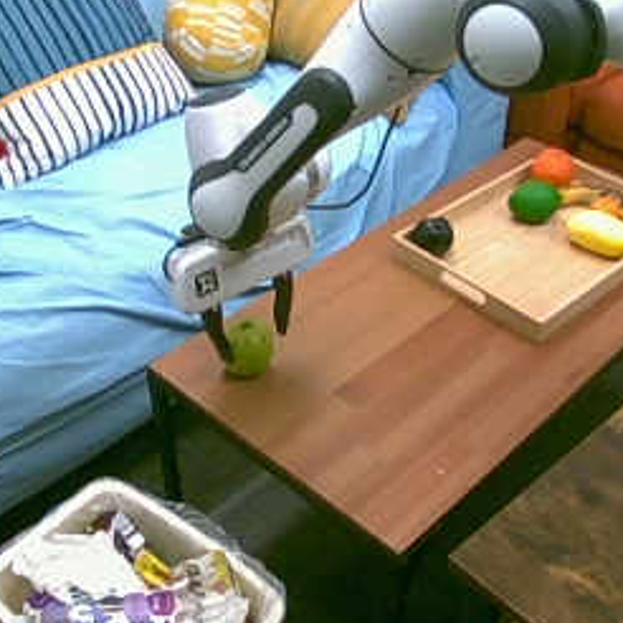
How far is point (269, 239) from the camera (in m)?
1.26
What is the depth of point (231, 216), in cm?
104.7
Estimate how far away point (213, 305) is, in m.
1.24
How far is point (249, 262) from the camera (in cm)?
124.8
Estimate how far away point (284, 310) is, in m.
1.32
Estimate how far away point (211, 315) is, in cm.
124.6
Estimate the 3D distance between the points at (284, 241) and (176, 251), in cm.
15.1
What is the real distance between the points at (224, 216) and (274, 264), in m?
0.23
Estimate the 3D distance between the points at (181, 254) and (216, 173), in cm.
18.4
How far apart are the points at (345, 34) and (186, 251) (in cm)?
37.2
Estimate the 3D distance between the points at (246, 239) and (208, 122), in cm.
15.5
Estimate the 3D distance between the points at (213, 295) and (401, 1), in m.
0.47
